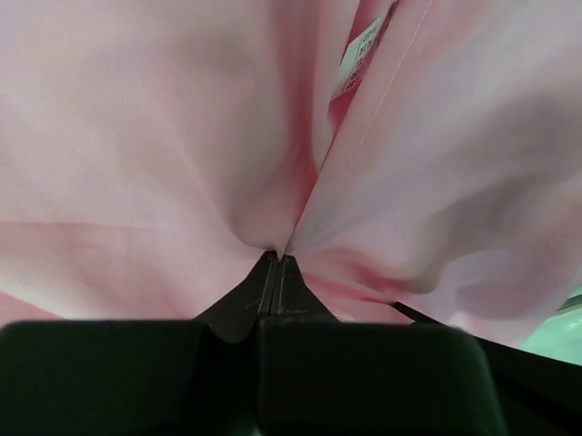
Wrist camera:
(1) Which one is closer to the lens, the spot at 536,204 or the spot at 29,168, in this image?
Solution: the spot at 29,168
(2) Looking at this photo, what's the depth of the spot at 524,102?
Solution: ~16.2 centimeters
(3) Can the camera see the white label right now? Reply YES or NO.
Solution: YES
